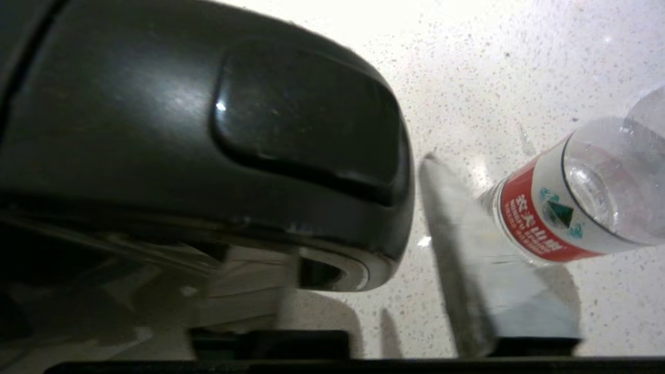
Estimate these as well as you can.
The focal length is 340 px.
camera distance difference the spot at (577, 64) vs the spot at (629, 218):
0.17 m
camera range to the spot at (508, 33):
0.31 m
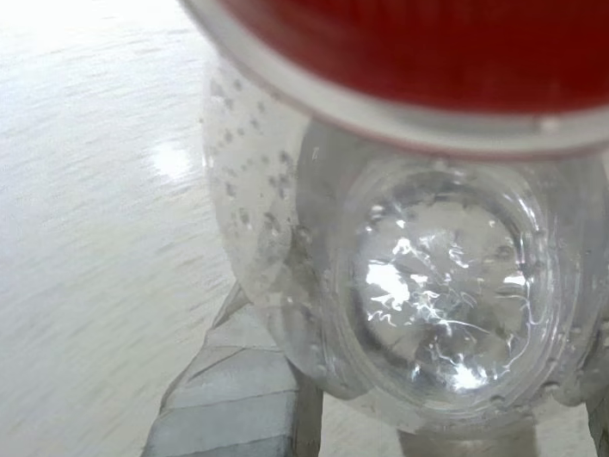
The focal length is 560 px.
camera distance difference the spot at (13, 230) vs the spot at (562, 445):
0.08 m
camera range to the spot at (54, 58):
0.36 m
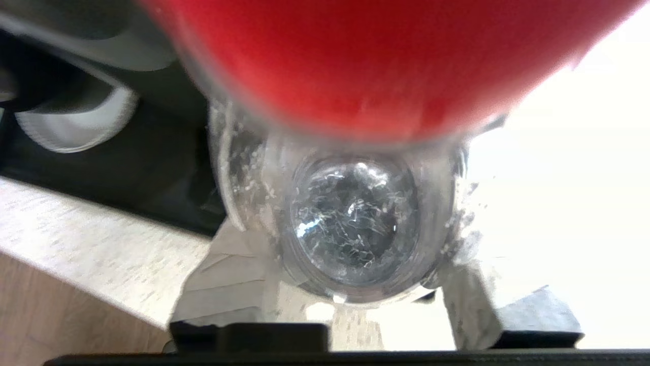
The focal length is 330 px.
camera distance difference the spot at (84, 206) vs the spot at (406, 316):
0.06 m
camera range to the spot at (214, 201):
0.24 m
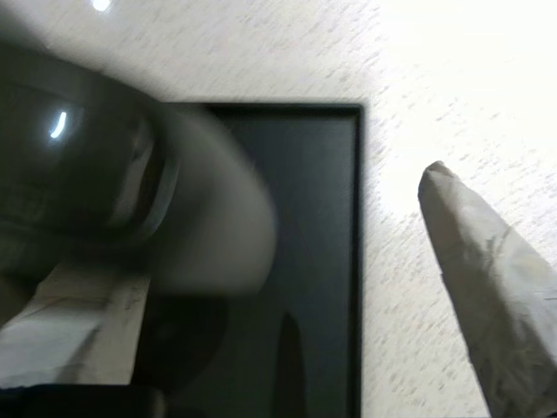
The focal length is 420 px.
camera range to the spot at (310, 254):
0.27 m
